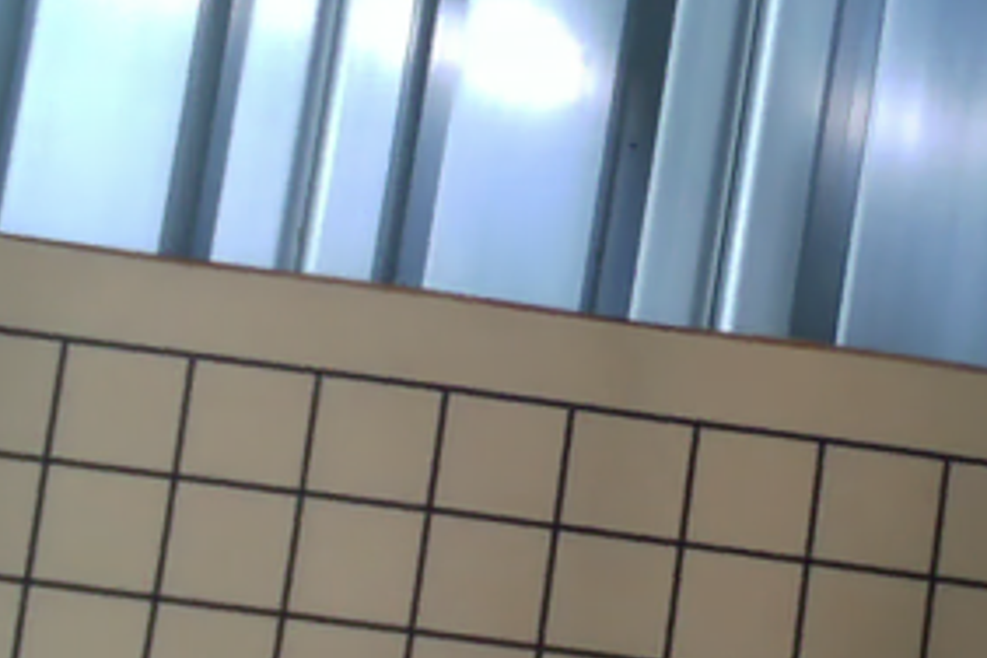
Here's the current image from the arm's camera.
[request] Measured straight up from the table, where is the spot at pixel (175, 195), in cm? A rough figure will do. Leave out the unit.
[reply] 0
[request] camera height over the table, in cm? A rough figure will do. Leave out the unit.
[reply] 30
